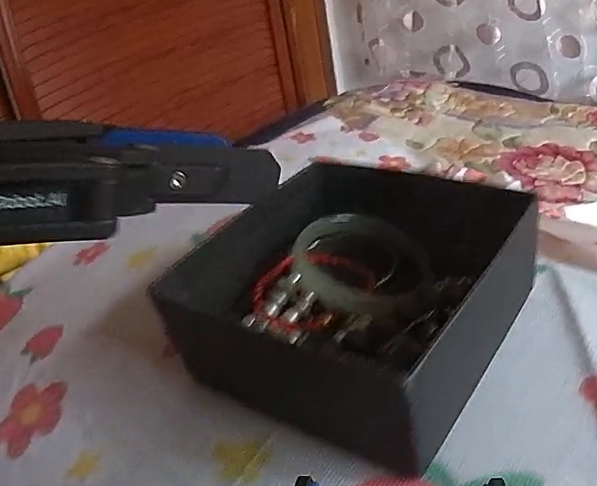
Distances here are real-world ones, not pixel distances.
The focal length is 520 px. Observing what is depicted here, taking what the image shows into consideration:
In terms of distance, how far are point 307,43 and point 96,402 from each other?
214.5 cm

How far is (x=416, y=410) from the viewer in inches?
5.79

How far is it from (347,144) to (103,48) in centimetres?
54.9

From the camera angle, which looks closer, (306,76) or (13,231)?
(13,231)

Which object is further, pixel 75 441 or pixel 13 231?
pixel 75 441

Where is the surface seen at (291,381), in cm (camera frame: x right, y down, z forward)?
(-0.3, 4.8, 17.8)

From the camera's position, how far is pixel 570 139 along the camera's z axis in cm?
104.0

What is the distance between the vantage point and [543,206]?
810 millimetres

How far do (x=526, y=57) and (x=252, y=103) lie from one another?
1163 millimetres

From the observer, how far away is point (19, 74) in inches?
31.10

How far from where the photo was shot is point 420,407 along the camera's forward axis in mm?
149

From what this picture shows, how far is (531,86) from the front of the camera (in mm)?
1850

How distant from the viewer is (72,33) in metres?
0.859

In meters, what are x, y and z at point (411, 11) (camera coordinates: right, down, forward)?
(0.418, -0.997, 1.999)

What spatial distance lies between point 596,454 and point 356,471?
92 millimetres

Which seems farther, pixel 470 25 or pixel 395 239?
pixel 470 25

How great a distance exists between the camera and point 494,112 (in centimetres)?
121.8

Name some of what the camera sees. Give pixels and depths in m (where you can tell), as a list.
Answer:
- black open box (471, 303): 0.166 m
- pale green bangle (357, 244)
